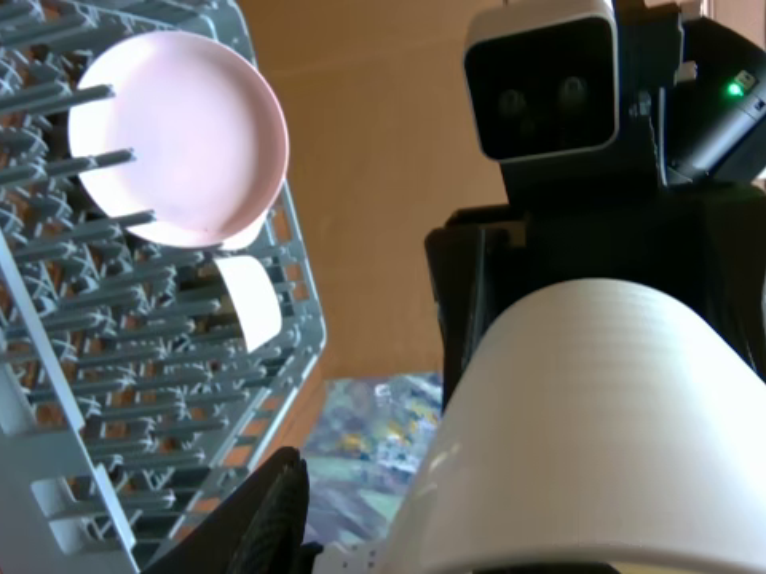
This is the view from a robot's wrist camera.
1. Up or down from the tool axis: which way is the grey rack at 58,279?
Down
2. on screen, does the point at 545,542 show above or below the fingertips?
Below
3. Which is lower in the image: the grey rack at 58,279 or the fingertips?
The fingertips
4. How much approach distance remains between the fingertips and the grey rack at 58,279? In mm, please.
322 millimetres
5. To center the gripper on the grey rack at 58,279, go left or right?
Left
